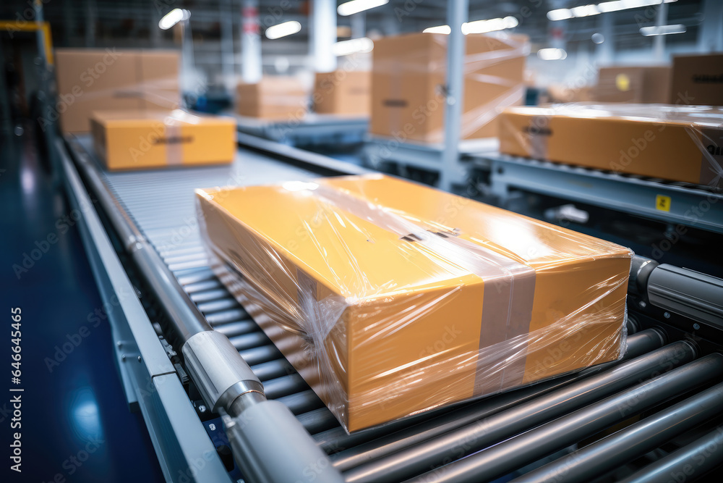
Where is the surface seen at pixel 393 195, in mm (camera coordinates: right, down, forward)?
(112, -162, 1789)

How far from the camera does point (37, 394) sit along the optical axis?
1.99m

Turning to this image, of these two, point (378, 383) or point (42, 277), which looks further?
point (42, 277)

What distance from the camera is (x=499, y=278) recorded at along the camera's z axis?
1011mm

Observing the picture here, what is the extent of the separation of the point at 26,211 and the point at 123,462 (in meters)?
3.87

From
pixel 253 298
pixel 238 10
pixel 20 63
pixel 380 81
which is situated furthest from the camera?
pixel 238 10

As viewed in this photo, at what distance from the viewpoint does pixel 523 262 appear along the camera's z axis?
1082mm

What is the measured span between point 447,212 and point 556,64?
1154cm

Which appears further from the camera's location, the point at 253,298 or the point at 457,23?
the point at 457,23

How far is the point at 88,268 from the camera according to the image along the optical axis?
333 centimetres

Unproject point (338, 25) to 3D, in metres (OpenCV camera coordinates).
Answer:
(-0.99, -9.09, 21.61)

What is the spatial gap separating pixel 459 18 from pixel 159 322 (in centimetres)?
295

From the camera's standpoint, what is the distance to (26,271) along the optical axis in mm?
3229

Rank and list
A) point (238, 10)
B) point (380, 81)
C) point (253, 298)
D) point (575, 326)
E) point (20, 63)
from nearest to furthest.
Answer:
point (575, 326) < point (253, 298) < point (380, 81) < point (20, 63) < point (238, 10)

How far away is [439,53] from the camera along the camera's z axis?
12.8ft

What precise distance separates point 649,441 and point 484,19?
20167 mm

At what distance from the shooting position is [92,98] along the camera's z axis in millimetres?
5059

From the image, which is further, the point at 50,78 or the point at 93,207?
the point at 50,78

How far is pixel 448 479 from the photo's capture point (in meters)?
0.92

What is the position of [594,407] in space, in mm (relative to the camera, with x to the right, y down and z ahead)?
(518, 368, 1138)

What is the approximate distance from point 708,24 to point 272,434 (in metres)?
8.84

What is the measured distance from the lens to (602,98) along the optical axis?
5133 millimetres

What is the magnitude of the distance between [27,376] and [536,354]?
2.03m
